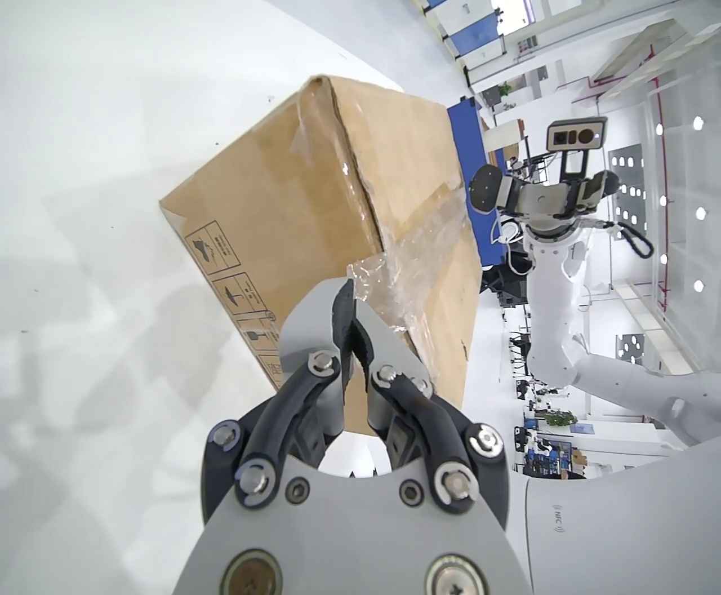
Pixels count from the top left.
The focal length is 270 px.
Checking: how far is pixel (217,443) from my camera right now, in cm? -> around 6.8 cm
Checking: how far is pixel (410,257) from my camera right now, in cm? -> around 17.2 cm
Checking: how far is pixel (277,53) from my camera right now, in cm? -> around 31.6 cm
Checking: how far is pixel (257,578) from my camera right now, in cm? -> around 4.6 cm
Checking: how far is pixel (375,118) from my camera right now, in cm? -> around 15.0 cm
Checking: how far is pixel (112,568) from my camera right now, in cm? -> around 14.2 cm
